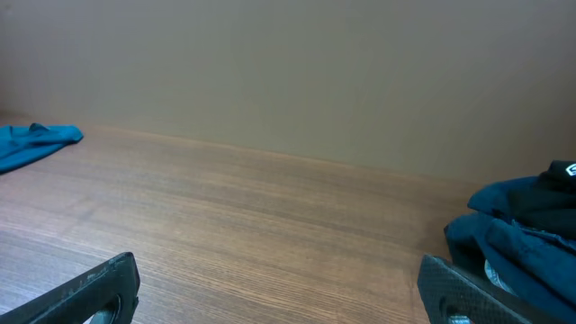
Q: How far do I shift left or right to line up with the cloth at (543, 202)? Reply in plain English.
A: Probably 257 millimetres to the right.
Q: What distance is the cloth at (543, 202) from the camera at? Reply in plain English.
A: It's roughly 289 millimetres from the lens.
